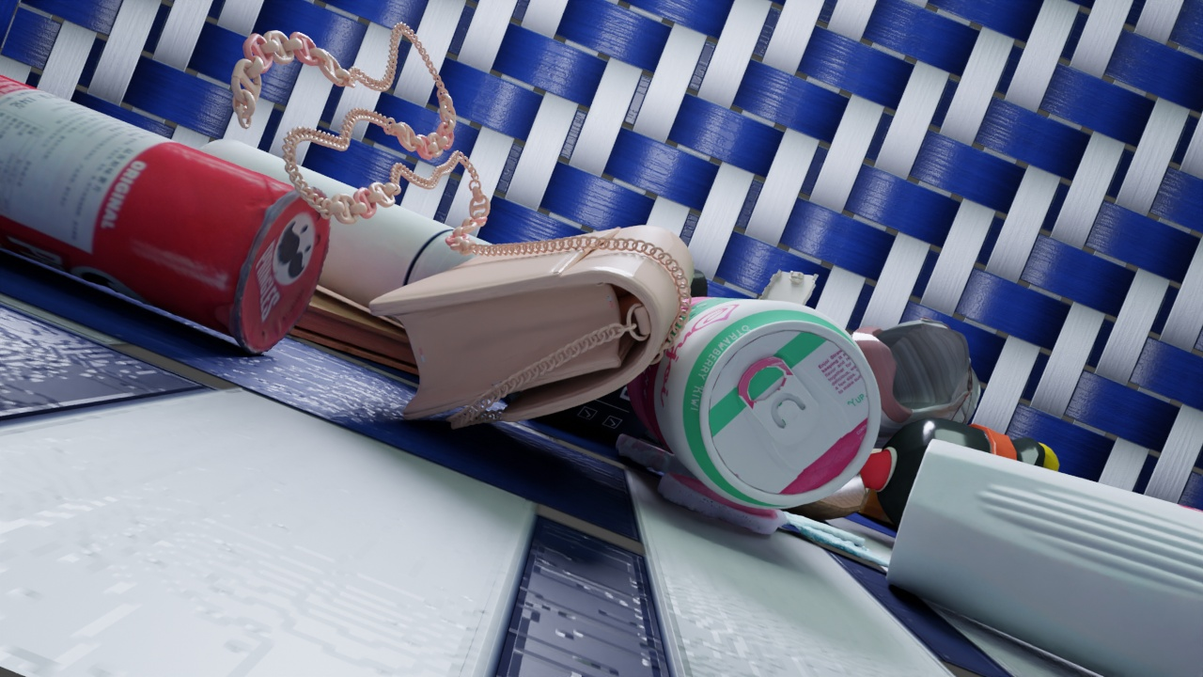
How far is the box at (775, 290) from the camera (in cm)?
67.1
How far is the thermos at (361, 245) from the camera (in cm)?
53.7
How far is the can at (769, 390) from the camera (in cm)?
42.0
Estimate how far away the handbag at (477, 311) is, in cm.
36.8
